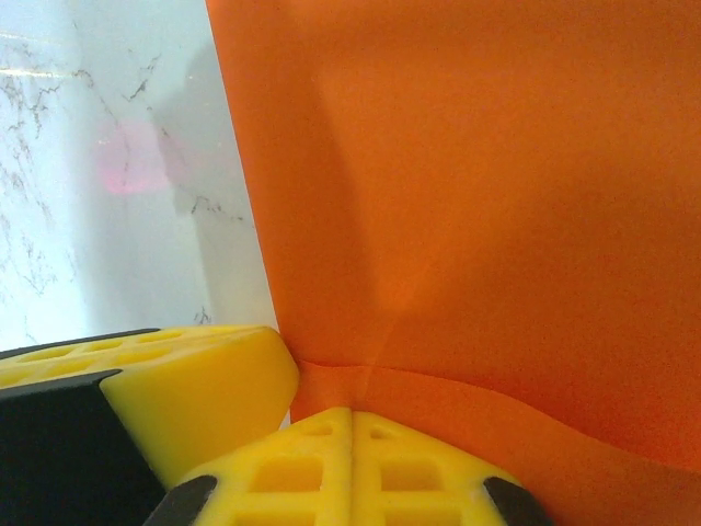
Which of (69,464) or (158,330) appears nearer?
(69,464)

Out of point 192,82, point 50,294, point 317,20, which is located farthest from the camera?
point 50,294

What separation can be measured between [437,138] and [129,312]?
15.0 centimetres

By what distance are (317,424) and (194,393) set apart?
2.3cm

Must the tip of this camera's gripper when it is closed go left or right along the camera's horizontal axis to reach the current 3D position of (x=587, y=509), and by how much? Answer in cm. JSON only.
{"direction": "right", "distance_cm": 3.5}

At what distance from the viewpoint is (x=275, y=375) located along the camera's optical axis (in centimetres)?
9.3

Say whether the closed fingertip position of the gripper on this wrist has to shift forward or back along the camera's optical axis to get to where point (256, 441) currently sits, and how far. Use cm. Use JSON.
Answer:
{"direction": "back", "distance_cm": 1.7}

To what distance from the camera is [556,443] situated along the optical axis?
65mm

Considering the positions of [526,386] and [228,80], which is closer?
[526,386]

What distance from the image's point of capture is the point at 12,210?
26.6 centimetres

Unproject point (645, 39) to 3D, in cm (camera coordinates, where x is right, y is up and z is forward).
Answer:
(3.2, 2.5, 4.6)

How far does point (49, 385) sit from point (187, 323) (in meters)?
0.07

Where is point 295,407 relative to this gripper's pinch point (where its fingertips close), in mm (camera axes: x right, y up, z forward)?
(-14, 2, 11)

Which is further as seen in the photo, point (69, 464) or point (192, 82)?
point (192, 82)

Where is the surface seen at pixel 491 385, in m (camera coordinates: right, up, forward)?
(0.023, -0.019, 0.069)

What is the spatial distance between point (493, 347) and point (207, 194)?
3.19 inches

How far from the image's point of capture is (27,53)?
179 millimetres

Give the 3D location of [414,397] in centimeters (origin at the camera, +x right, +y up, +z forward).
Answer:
(1.2, -2.4, 8.0)

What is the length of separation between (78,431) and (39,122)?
18.1 centimetres

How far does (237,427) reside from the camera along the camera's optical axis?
0.08 m

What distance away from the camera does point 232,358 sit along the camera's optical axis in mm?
85

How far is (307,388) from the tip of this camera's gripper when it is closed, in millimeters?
15

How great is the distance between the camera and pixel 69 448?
0.07 meters

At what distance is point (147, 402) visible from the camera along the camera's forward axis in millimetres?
70

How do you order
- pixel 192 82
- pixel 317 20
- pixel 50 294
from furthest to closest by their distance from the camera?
pixel 50 294, pixel 192 82, pixel 317 20

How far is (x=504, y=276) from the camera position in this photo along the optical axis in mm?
63
